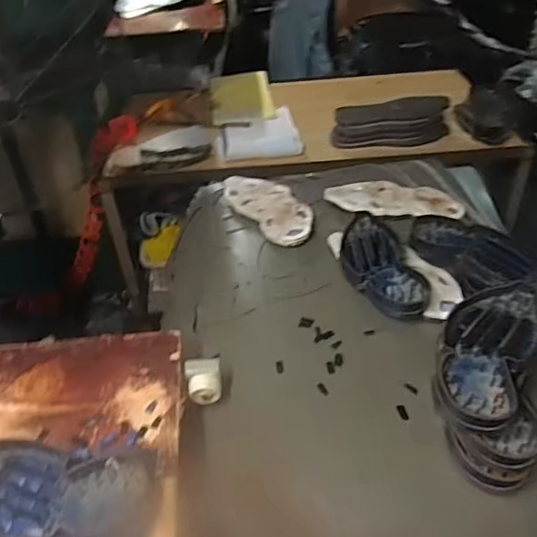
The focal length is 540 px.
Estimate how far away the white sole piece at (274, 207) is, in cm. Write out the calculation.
Edges: (229, 177), (306, 241)
Real span ≈ 20.3 cm
Apparent span = √((306 - 229)² + (241 - 177)²) = 100 px
Distance from the camera = focal length × real span / apparent span = 540 × 20.3 / 100 = 109.6 cm
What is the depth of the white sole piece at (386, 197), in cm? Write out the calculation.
Edges: (323, 197), (459, 201)
Real span ≈ 27.4 cm
Apparent span = √((459 - 323)² + (201 - 197)²) = 136 px
Distance from the camera = focal length × real span / apparent span = 540 × 27.4 / 136 = 108.8 cm
